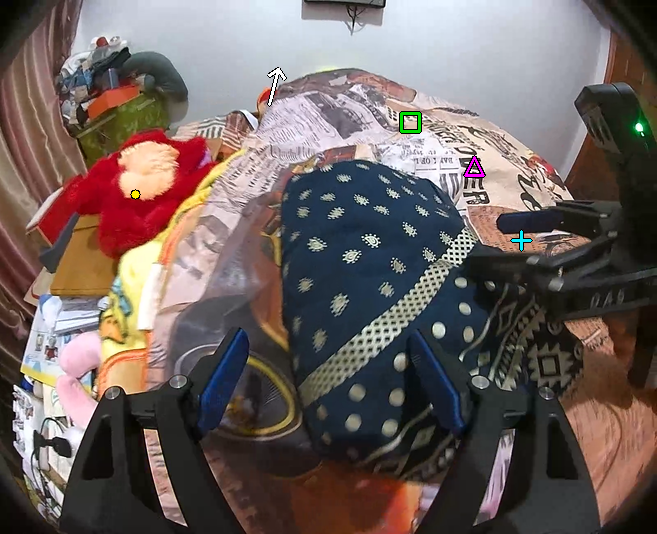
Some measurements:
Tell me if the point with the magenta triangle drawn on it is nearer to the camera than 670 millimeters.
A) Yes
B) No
A
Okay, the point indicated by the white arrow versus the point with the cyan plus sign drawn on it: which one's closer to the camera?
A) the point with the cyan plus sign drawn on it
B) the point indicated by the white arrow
A
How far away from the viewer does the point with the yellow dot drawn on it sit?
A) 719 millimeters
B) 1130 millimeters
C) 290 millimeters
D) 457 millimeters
C
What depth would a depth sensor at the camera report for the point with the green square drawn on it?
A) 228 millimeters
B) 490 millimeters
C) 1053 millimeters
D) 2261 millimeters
B
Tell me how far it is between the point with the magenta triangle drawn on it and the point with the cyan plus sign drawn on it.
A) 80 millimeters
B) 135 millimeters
B
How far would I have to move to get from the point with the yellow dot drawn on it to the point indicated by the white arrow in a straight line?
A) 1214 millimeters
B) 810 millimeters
A
